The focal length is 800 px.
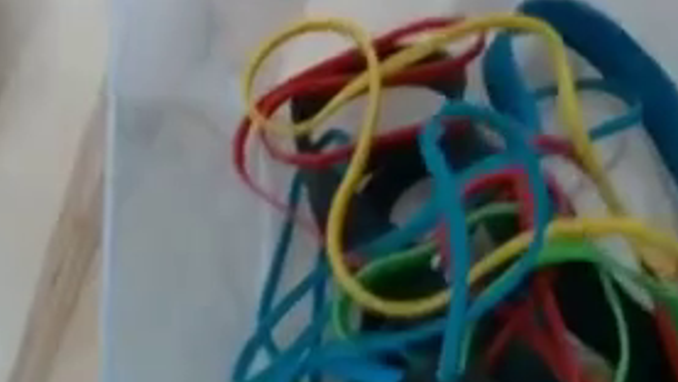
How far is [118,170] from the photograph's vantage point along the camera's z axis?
0.25 meters

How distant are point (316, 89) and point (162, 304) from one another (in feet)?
0.25

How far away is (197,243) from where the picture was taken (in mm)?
232

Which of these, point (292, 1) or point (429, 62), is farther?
point (292, 1)

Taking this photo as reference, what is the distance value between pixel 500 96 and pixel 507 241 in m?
0.06

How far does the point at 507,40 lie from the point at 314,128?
0.06 m

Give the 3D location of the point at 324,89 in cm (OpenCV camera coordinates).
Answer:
(-0.4, -2.6, 21.2)

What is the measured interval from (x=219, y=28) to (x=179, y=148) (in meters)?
0.04

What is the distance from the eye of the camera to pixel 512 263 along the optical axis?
0.501 feet

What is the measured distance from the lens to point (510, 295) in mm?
152

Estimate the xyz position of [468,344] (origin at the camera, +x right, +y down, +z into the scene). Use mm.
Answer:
(26, 31, 155)

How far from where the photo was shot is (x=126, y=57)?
26.3cm

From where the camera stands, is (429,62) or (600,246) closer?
(600,246)

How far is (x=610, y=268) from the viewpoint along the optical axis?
14.9 cm

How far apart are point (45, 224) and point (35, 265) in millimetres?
13

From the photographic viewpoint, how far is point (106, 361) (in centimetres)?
22.2

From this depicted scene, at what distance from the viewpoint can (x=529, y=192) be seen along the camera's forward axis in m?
0.16

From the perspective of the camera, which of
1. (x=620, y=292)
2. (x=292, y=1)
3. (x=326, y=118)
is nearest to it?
(x=620, y=292)

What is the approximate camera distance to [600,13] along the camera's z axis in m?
0.22

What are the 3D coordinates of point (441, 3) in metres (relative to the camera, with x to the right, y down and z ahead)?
(0.032, -0.057, 0.251)

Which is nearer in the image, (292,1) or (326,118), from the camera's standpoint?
(326,118)

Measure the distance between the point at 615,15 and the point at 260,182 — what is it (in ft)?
0.38

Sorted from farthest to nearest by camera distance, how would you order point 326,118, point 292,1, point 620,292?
point 292,1, point 326,118, point 620,292
